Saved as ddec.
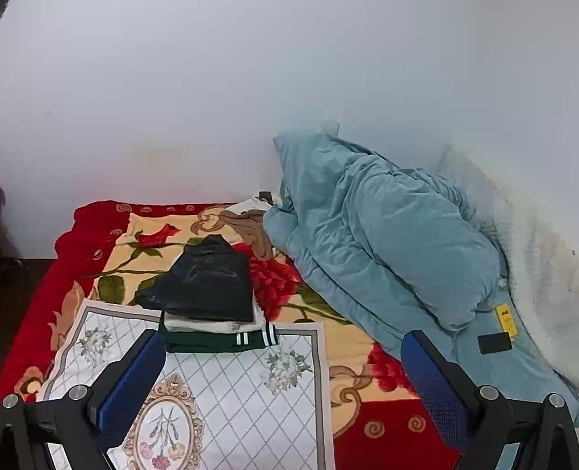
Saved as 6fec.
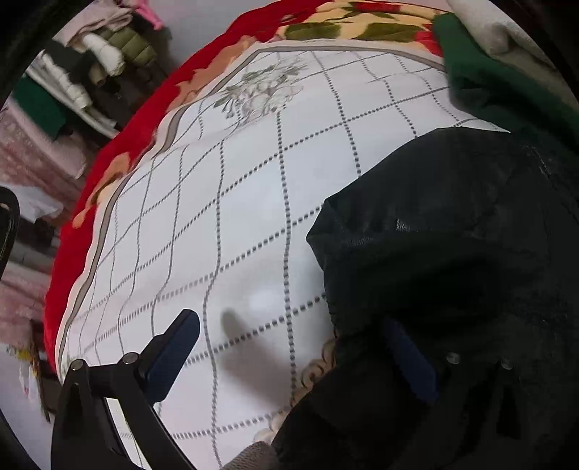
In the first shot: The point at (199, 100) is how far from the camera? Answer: That's 1047 mm.
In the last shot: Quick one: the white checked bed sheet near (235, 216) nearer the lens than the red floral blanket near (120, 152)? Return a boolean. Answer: true
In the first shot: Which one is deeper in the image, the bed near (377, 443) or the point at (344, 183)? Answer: The more distant is the point at (344, 183).
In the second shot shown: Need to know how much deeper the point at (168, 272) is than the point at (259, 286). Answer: Depth difference is 23 mm.
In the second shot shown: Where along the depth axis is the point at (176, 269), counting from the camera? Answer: I'd estimate 135 mm.
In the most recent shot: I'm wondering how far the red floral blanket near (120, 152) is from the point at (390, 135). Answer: About 370 mm.
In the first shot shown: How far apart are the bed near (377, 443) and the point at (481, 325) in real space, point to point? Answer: Roughly 544 mm in a straight line.
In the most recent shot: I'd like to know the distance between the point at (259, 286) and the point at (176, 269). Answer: Just about 65 mm.
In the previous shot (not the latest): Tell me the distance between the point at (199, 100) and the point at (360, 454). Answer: That's roughly 1344 mm.
